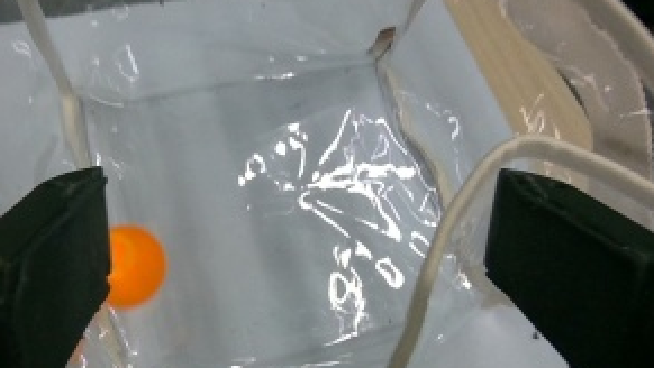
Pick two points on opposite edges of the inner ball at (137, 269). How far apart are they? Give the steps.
Real size ~ 4.5 cm
Opposite edges: (135, 305), (140, 226)
Size in the image = sqrt((140 - 135)**2 + (305 - 226)**2) = 79 px
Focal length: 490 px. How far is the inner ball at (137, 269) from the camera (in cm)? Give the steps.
Distance = focal length * real size / size in the image = 490 * 4.5 / 79 = 27.9 cm
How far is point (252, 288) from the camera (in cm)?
30.6
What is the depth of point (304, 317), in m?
0.304
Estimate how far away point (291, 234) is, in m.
0.324
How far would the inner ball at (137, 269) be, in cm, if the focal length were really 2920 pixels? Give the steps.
Distance = focal length * real size / size in the image = 2920 * 4.5 / 79 = 166.3 cm
